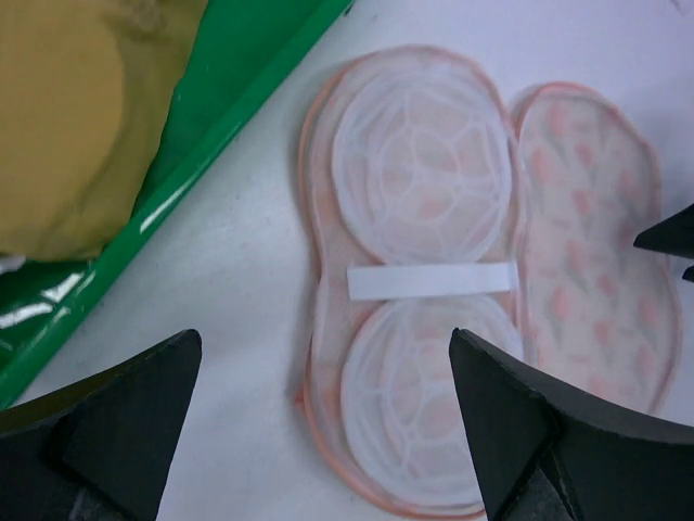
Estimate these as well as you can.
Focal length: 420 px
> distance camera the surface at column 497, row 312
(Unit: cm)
Roughly 32.9 cm.
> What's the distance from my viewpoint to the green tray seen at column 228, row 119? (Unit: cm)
Maybe 21.1 cm.
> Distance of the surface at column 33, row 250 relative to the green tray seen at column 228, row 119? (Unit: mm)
Roughly 110 mm in a straight line.
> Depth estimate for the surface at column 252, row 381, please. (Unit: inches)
Roughly 10.4 in.
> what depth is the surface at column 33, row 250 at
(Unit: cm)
Close to 19.4 cm.
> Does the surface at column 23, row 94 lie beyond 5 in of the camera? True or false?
true
